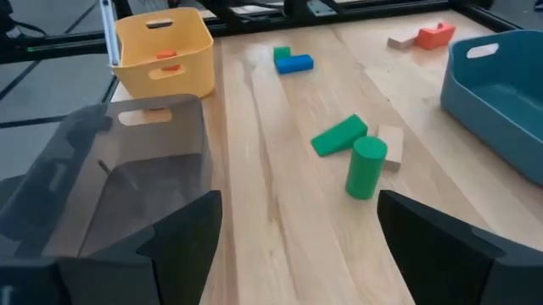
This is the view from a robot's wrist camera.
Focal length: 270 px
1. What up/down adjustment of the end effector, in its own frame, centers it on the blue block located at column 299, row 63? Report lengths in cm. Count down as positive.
-4
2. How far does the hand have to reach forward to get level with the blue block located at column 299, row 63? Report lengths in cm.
38
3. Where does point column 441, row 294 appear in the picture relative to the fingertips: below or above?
below
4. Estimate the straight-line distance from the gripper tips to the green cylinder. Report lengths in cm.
15
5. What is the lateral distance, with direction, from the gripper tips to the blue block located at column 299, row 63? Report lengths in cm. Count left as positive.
-3
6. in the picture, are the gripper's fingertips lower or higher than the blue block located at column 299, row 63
lower
